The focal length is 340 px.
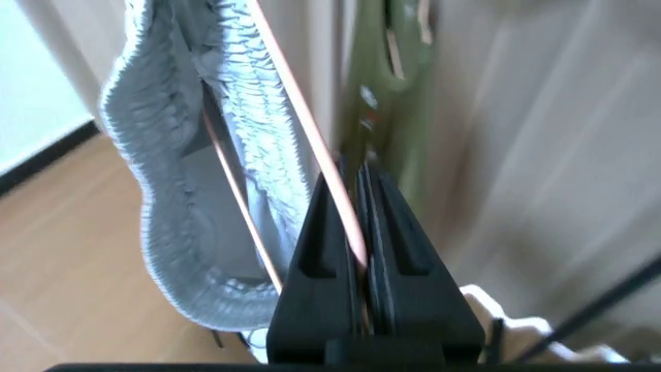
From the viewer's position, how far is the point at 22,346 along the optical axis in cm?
98.6

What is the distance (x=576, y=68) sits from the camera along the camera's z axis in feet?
1.643

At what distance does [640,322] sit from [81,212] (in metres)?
1.683

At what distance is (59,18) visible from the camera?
907mm

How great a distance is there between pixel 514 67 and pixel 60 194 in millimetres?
1598

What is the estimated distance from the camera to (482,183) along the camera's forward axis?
75.5 cm

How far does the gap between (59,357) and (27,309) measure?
0.710 feet

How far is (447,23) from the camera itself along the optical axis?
1.724 ft

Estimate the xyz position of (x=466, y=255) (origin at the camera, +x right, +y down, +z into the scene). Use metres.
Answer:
(0.418, 0.202, 1.005)

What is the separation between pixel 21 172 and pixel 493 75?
178.8 cm

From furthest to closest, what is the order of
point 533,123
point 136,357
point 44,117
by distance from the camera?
point 44,117
point 136,357
point 533,123

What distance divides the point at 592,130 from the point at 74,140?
1.832 meters

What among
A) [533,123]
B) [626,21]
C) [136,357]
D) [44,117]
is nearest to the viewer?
[626,21]

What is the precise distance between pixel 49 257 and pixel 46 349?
331 mm

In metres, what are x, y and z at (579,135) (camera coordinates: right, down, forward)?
(0.442, -0.093, 0.578)

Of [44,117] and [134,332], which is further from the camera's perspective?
[44,117]

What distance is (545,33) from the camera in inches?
19.03

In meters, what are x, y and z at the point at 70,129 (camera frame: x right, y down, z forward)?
(-1.150, -0.265, 1.484)

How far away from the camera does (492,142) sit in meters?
0.664

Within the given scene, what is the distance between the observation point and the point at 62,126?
57.82 inches

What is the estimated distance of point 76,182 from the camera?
1.358 m

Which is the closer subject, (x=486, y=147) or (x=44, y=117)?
(x=486, y=147)

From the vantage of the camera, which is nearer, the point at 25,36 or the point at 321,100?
the point at 321,100
